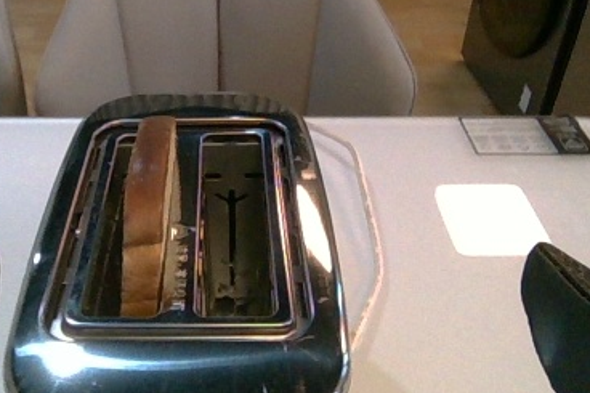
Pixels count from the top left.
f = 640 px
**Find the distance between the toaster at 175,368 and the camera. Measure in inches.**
10.4 in.

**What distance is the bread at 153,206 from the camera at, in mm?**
Around 302 mm.

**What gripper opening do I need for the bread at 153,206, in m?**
Something like 0.022 m.

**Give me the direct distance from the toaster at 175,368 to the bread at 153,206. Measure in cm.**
About 7.4 cm.

